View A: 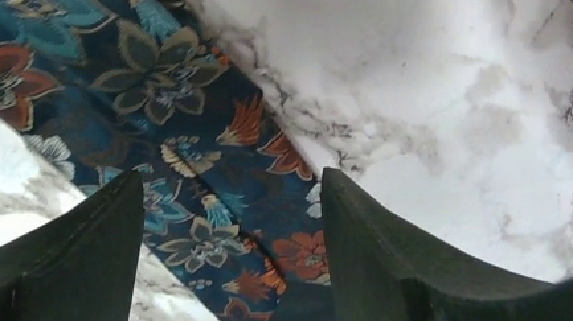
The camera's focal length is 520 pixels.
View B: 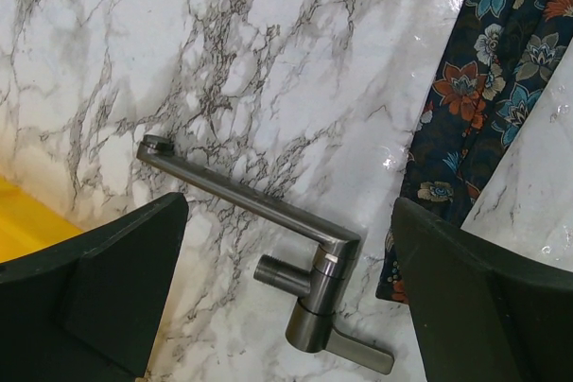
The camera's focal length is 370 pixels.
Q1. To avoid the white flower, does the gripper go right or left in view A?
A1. right

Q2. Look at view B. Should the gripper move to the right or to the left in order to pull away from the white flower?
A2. left

